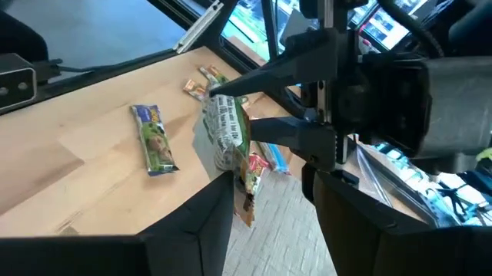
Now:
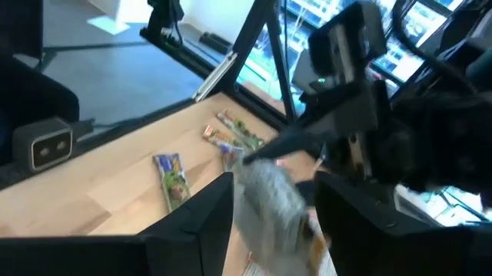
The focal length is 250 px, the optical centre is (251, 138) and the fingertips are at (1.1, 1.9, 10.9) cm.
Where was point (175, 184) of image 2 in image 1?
[153, 135]
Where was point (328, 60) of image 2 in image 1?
[315, 3]
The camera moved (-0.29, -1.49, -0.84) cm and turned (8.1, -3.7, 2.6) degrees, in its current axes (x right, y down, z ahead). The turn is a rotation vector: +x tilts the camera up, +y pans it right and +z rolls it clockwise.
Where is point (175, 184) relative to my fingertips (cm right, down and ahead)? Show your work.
Same point in image 1: (153, 135)
Lens distortion: small
Without the rotation = (153, 135) rotated by (-8.1, 3.7, -2.6) degrees = (171, 174)
Parallax in y = 174 - 184 = -10 px
Pixels from centre = 174 - 138 = 36 px
Depth = (focal length × move down - pixels from centre × move ahead) / parallax = (250 × (-1.49) - 36 × (-0.84)) / (-10) = (-372.5 - (-30.24)) / (-10) = -342.26 / (-10) = 34.2 cm
Right of the camera = (x - centre x) × depth / focal length = (175 - 251) × 34.2 / 250 = -10.4 cm
Down from the camera = (y - centre y) × depth / focal length = (184 - 138) × 34.2 / 250 = 6.3 cm
From the fingertips = (right, down, depth) - fingertips = (-10.4, 6.3, 34.2) - (1.1, 1.9, 10.9) = (-11.5, 4.4, 23.3) cm
Would the fingertips close on that exact spot? no
